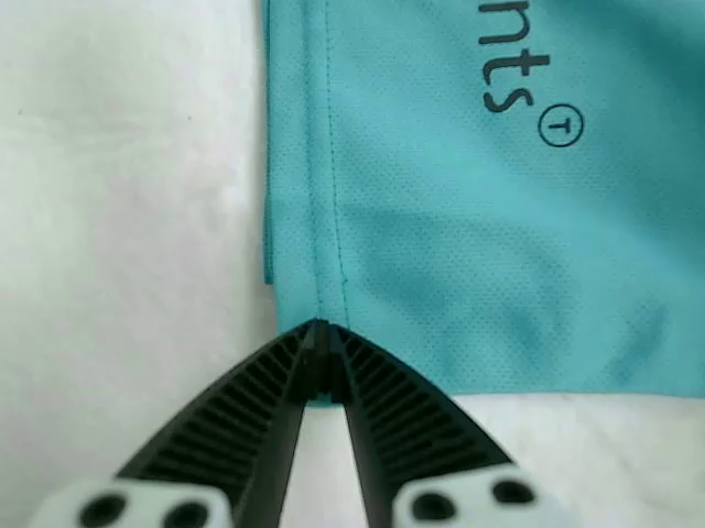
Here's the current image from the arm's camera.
Input: what is distance of the surface at x=87, y=314 to the camera
Output: 5.8 inches.
Input: In this picture, how far from the camera is the surface at x=557, y=153?
Output: 5.1 inches.
Input: Please tell me the depth of the surface at x=435, y=133 as seen from the camera.
Output: 5.4 inches.
